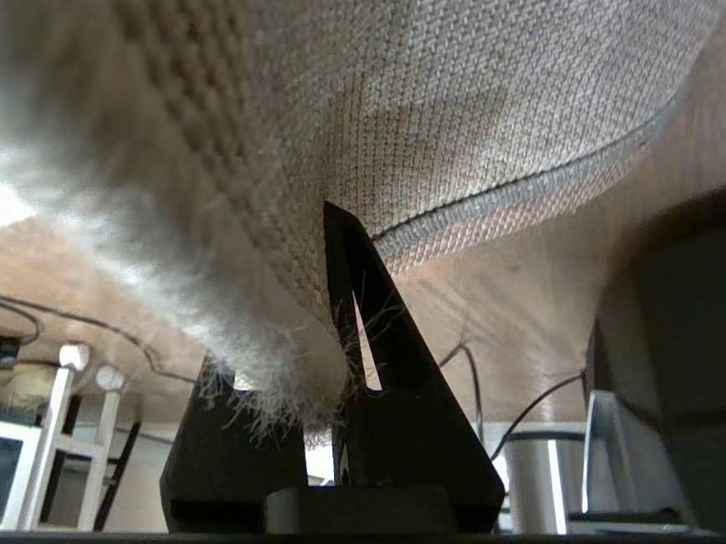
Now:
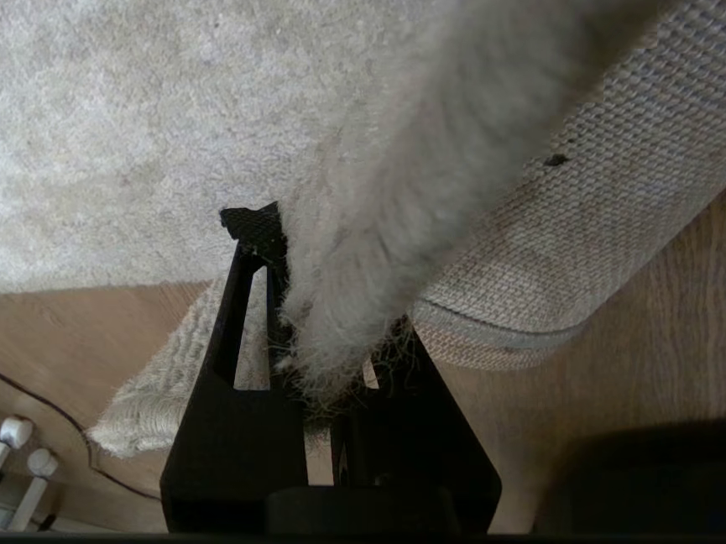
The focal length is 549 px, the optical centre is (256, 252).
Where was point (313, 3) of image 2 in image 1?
out of view
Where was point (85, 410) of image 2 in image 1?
[131, 320]
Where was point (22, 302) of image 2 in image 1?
[31, 229]
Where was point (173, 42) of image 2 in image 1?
out of view
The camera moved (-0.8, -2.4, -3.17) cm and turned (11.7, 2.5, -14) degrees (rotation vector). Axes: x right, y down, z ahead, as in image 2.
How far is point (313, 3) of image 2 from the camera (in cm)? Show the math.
In image 1: out of view, so can't triangulate
Depth by eye ≈ 24.3 cm
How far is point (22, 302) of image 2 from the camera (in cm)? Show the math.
In image 1: (31, 229)
Lens distortion: small
Without the rotation = (31, 229) rotated by (-11.7, -2.5, 14) degrees = (1, 283)
Shift in x = 1 - 22 = -21 px
Pixels from centre = 1 - 256 = -255 px
Depth = (focal length × move right - pixels from centre × move ahead) / shift = (549 × (-0.8) - (-255) × (-3.17)) / (-21) = (-439.2 - 808.35) / (-21) = -1247.55 / (-21) = 59.4 cm
